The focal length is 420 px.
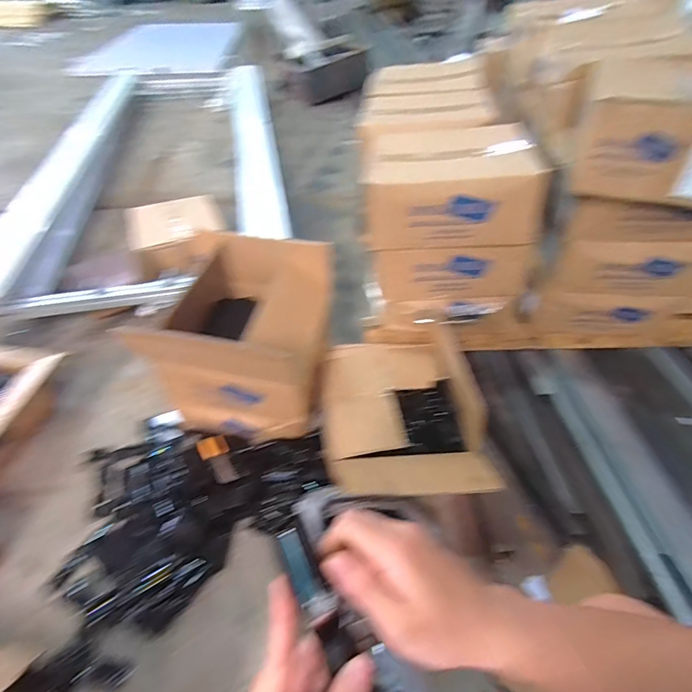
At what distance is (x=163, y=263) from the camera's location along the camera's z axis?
1233 millimetres

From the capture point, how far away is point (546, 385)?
100.1 centimetres

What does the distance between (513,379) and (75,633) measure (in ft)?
3.40

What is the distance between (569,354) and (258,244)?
0.81 meters

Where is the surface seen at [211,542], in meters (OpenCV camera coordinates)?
(-0.256, 0.375, 0.800)

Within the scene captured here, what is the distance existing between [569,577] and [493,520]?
0.15 metres

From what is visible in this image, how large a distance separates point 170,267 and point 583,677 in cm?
122.5

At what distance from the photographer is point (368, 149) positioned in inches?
36.86

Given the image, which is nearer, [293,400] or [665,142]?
[665,142]

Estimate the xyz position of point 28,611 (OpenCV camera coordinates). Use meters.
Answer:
(-0.556, 0.464, 0.736)

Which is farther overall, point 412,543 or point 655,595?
point 655,595

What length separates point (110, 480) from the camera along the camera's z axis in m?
0.92

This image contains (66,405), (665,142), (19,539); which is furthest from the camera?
(66,405)

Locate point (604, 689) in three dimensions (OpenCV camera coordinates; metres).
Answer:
(0.181, 0.241, 0.294)

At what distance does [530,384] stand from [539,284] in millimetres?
246

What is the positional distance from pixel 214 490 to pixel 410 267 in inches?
23.59

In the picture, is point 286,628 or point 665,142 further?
point 665,142

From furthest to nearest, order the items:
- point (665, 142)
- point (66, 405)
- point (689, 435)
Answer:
point (66, 405)
point (689, 435)
point (665, 142)

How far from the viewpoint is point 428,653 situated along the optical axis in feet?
0.90

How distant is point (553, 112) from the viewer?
3.242 ft

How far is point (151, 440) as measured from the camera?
3.326ft

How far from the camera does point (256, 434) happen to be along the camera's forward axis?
94.3 cm

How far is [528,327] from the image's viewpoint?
103.8cm
